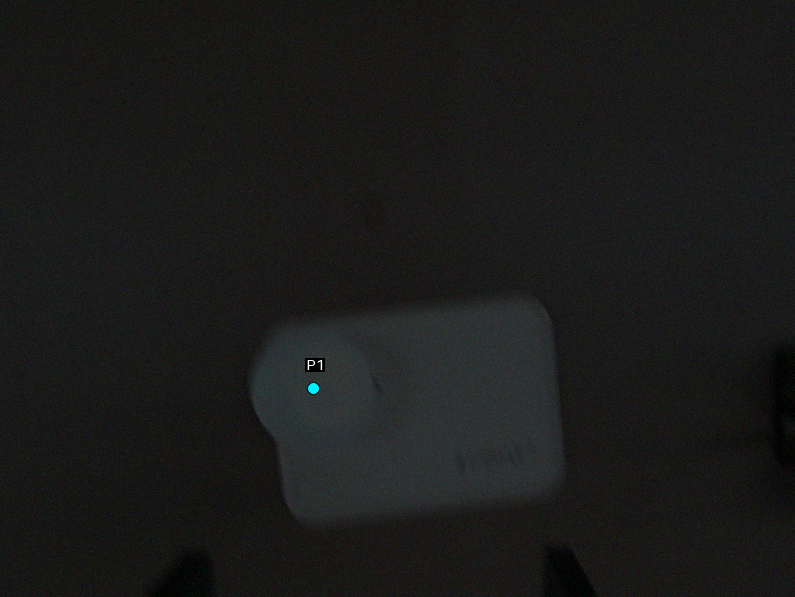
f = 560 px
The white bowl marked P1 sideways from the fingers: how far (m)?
left: 0.098

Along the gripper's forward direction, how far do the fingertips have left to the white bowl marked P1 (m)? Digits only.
0.419

